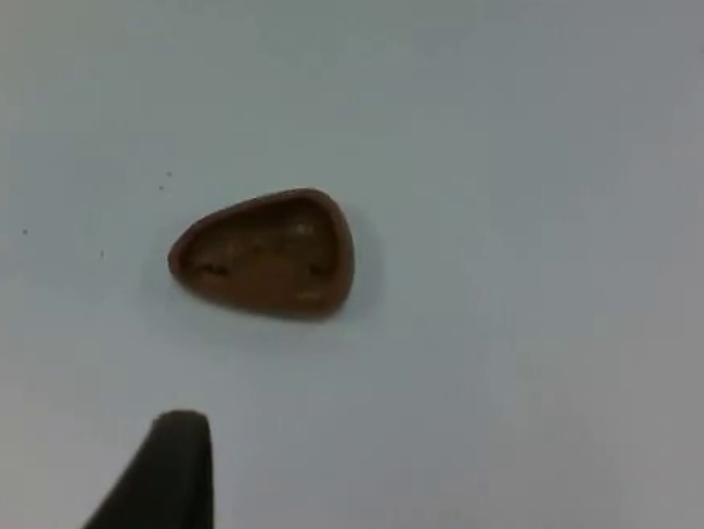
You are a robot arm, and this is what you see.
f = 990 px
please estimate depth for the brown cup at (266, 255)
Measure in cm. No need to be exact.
51
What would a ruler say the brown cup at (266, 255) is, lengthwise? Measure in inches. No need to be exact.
4
